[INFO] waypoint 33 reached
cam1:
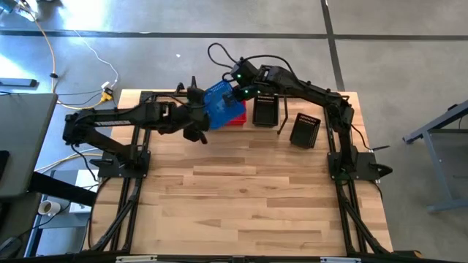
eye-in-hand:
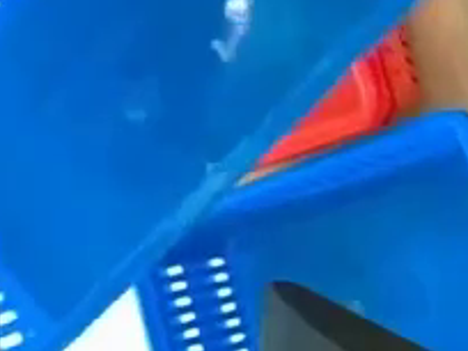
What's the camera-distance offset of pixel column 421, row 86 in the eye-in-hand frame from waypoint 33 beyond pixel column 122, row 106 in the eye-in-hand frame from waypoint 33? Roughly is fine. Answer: 11cm
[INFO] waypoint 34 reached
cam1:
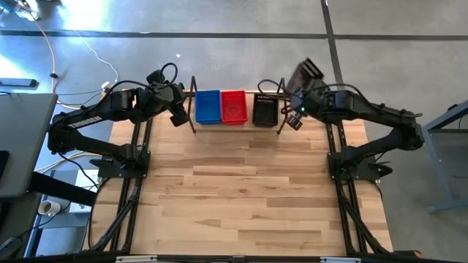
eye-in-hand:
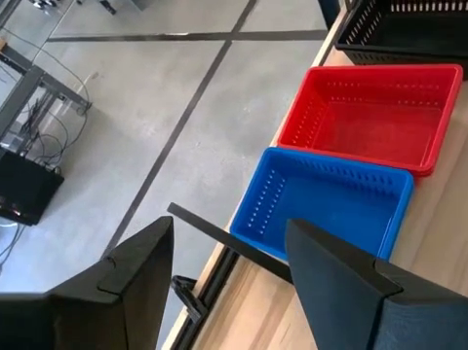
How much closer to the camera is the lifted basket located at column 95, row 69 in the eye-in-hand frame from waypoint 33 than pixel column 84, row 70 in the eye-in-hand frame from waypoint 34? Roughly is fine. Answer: 330cm
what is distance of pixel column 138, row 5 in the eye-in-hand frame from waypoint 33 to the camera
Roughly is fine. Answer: 21cm
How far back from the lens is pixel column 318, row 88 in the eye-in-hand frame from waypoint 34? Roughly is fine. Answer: 41cm
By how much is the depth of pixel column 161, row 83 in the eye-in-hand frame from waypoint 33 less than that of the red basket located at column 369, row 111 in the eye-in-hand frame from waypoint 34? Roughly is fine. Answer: 20cm
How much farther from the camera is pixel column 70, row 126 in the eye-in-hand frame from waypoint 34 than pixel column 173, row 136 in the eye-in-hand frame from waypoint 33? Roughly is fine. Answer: 290cm
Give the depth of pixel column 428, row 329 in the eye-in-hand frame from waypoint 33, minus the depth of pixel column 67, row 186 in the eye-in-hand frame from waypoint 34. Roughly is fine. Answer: -231cm
